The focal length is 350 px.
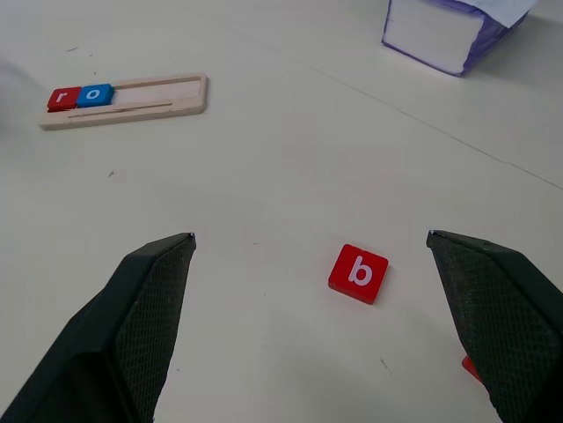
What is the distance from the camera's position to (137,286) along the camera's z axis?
0.07m

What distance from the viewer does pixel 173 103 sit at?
0.32 meters

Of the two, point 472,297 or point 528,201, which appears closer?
point 472,297

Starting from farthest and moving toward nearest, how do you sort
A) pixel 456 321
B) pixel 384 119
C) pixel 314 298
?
1. pixel 384 119
2. pixel 314 298
3. pixel 456 321

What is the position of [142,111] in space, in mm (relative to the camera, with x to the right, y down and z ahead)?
(-123, -91, 315)

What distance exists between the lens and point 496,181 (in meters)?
0.26

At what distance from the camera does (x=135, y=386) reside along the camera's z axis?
0.06 m

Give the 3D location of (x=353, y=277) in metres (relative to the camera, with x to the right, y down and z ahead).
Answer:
(0.045, 0.039, 0.206)

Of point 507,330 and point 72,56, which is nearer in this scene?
point 507,330

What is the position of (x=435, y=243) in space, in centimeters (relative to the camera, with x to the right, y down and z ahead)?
(4.7, 1.0, 10.1)

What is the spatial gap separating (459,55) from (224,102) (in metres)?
0.22

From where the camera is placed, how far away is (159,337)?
0.243ft

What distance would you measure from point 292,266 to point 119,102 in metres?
0.24

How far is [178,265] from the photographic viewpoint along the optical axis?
0.293 ft

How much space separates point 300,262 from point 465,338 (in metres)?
0.15

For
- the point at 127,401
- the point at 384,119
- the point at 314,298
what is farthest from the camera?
the point at 384,119

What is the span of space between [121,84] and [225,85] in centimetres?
10.2

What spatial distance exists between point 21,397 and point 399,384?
6.68 inches

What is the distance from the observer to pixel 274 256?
0.23 meters

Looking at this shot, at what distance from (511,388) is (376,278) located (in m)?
0.14

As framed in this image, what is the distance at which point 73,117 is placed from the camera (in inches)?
12.57

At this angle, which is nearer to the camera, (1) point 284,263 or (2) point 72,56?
(1) point 284,263

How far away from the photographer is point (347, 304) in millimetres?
209
